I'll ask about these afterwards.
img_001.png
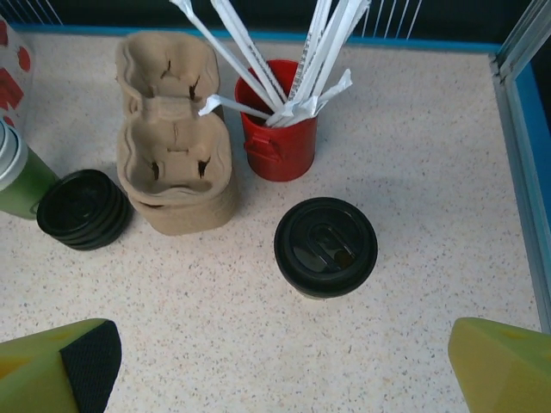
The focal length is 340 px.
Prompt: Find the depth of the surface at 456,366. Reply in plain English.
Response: 9.0 cm or so.

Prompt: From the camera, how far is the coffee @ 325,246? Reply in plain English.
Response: I'd estimate 28.3 cm.

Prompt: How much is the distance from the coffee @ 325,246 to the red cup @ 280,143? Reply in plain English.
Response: 13.4 cm or so.

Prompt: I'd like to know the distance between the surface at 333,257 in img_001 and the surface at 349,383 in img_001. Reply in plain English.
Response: Just about 15.6 cm.

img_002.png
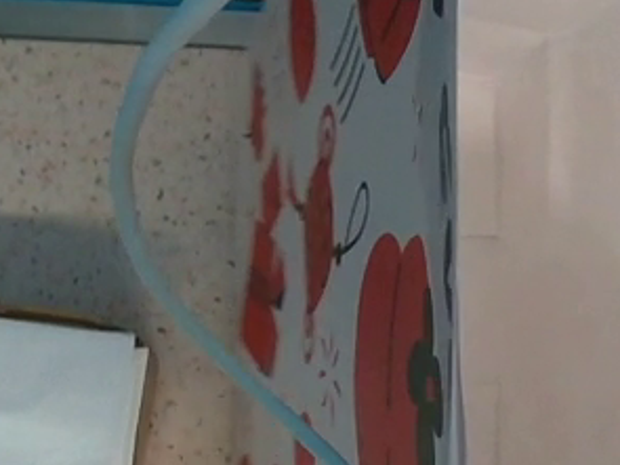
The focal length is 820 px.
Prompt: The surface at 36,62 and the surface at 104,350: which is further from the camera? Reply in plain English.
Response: The surface at 36,62 is deeper.

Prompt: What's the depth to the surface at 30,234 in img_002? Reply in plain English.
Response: Approximately 39.5 cm.

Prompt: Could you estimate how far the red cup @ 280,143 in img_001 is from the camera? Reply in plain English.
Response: 36.2 cm, roughly.

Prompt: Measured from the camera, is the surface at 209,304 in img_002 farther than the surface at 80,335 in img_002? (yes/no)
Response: yes

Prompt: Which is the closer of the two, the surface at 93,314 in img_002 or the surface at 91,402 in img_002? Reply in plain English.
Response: the surface at 91,402 in img_002

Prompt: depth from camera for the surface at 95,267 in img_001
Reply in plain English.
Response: It's 40.6 cm away.

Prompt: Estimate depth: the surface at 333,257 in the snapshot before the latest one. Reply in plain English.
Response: 27.9 cm from the camera.

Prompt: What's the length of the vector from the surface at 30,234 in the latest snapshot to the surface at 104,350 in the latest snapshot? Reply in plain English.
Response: 10.1 cm

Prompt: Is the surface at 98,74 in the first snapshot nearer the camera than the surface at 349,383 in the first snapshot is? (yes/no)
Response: no

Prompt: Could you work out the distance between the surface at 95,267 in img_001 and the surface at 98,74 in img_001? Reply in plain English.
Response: That's roughly 32.5 cm.

